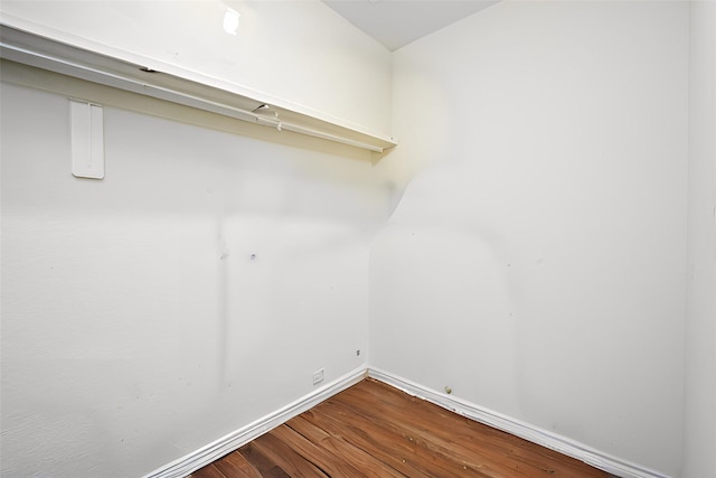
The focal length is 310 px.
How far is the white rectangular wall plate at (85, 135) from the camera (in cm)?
117.2
